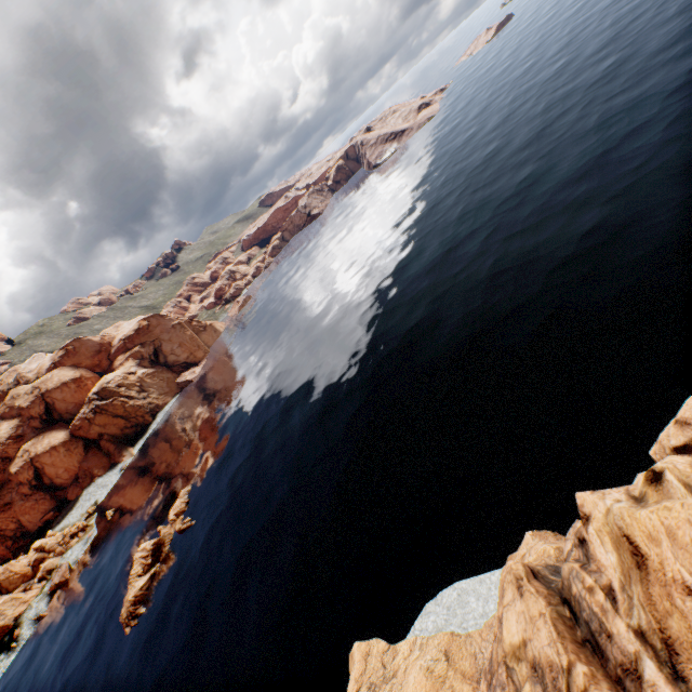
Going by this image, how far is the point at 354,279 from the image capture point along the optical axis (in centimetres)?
6644

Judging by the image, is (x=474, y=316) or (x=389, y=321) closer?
(x=474, y=316)

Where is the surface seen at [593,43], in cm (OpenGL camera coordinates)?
(4815, 5890, -6744)

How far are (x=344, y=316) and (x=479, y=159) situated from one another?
40493 mm

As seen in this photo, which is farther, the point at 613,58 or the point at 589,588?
the point at 613,58

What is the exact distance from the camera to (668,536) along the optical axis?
6.61 meters

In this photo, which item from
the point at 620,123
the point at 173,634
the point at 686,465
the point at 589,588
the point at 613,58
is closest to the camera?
the point at 686,465

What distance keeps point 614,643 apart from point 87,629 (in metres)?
62.1

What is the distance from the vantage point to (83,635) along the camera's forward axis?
4428cm

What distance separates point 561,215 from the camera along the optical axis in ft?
125

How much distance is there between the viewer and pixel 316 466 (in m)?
36.6

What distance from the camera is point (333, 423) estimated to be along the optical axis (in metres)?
39.8

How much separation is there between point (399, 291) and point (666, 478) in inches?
1754

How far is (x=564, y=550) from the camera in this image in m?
12.4

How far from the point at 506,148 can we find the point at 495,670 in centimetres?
7117

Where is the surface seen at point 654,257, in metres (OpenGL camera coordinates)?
(23.99, 6.85, -26.89)

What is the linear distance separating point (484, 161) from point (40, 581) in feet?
362

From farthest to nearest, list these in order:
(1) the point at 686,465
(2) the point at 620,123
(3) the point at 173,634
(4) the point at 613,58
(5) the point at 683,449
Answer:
(4) the point at 613,58 > (2) the point at 620,123 > (3) the point at 173,634 > (5) the point at 683,449 > (1) the point at 686,465

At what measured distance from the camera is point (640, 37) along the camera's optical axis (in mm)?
55344

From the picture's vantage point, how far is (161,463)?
223 ft

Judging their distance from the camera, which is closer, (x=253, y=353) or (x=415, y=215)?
(x=415, y=215)

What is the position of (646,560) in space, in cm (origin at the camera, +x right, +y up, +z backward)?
(631, -451, -727)

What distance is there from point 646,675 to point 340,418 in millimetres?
33833
